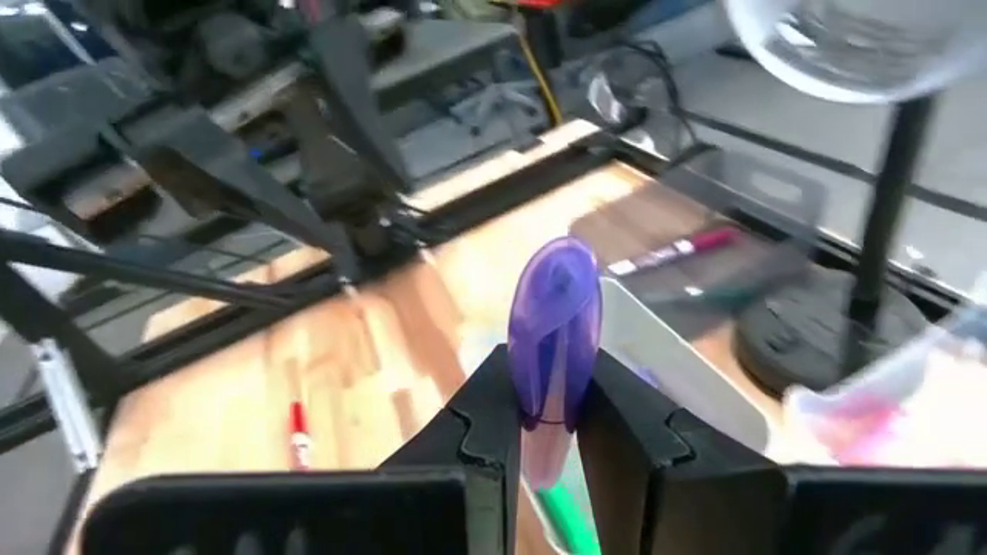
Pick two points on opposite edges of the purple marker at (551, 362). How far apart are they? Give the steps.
Real size: about 1.4 cm
Endpoints: (509, 359), (592, 365)
Size in pixels = sqrt((592 - 509)^2 + (365 - 359)^2) = 83 px
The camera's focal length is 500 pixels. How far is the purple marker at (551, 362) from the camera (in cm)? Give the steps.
Depth = focal length * real size / size in pixels = 500 * 1.4 / 83 = 8.4 cm
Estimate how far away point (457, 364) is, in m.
0.492
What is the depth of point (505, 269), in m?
0.592
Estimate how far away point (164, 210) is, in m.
0.222
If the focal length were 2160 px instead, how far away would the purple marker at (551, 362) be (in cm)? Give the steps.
Depth = focal length * real size / size in pixels = 2160 * 1.4 / 83 = 36.4 cm
